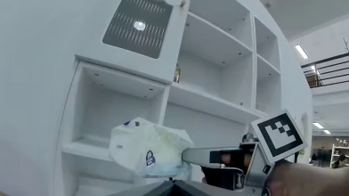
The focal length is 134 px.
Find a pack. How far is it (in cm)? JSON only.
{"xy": [144, 147], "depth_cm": 20.3}
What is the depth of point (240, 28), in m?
0.69
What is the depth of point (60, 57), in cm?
50.9
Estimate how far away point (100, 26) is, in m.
0.34
